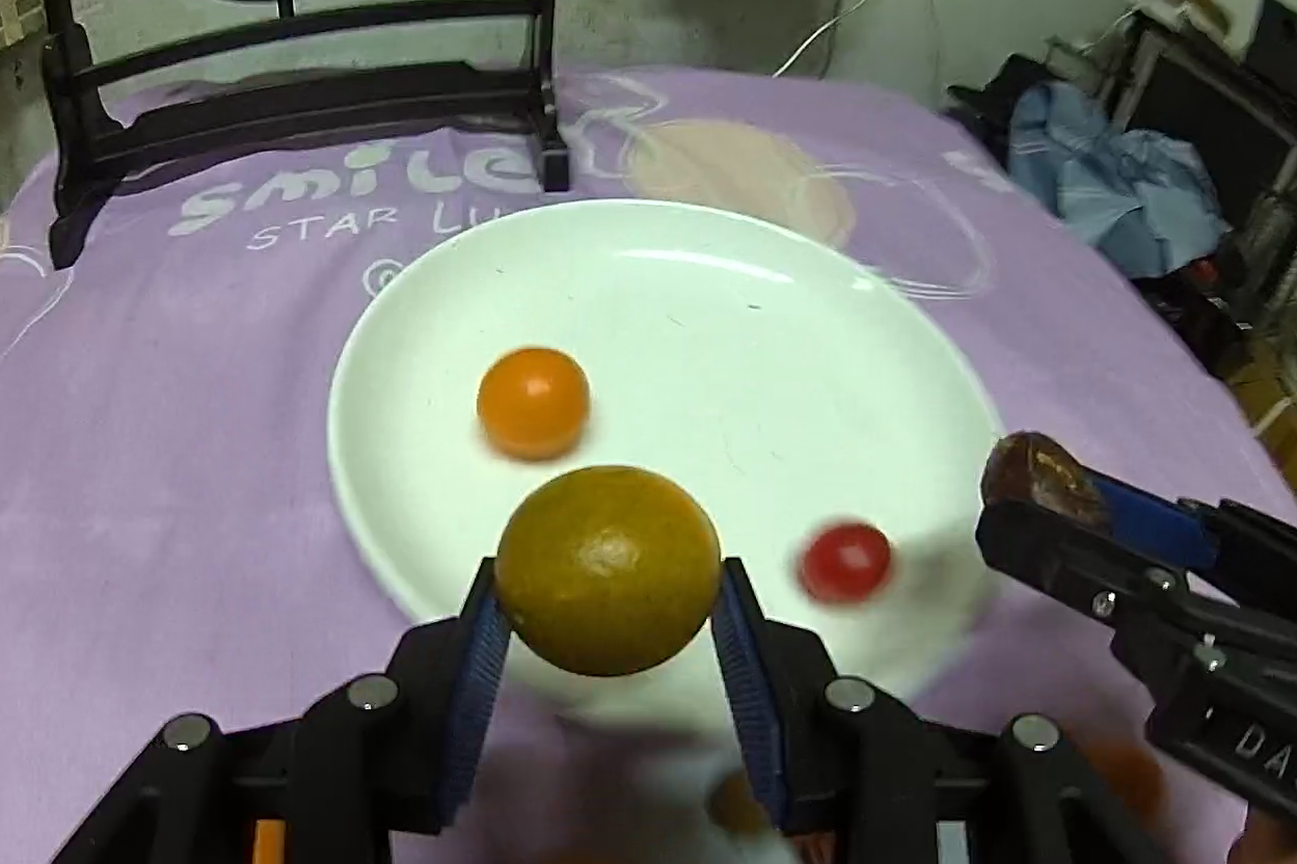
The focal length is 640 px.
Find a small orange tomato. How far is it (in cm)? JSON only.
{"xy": [534, 403], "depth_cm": 20.8}
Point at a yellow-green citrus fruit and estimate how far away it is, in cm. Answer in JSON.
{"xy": [610, 569], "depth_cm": 10.6}
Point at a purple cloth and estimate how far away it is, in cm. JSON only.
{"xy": [90, 479], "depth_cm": 19.5}
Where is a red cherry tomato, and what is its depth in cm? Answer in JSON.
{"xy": [845, 562], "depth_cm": 18.2}
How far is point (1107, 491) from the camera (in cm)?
14.0
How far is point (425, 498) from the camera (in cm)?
20.7
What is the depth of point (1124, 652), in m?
0.085
